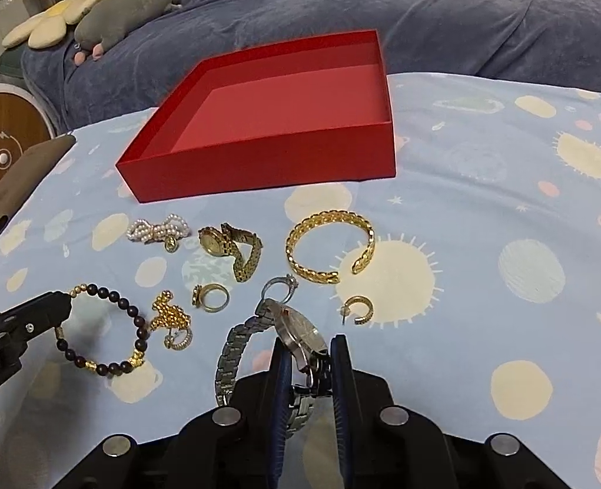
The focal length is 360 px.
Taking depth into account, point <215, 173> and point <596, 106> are forty-two centimetres apart.
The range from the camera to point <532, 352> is sixteen centimetres.
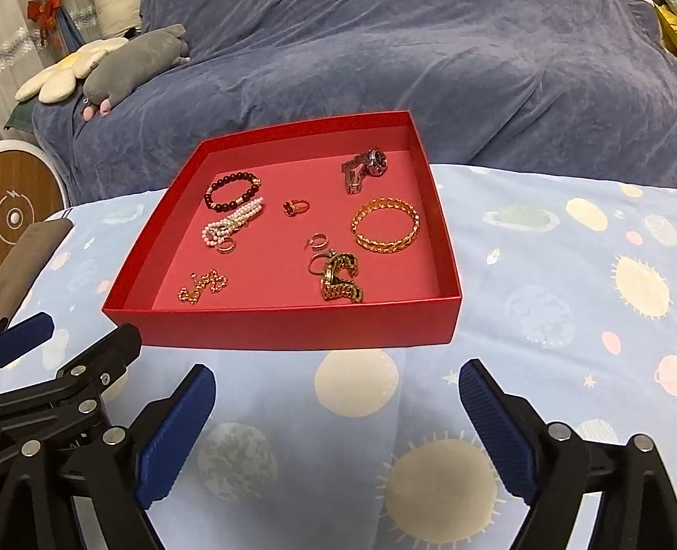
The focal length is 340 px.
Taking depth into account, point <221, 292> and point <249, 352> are seven centimetres apart.
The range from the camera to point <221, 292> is twenty-six centimetres.
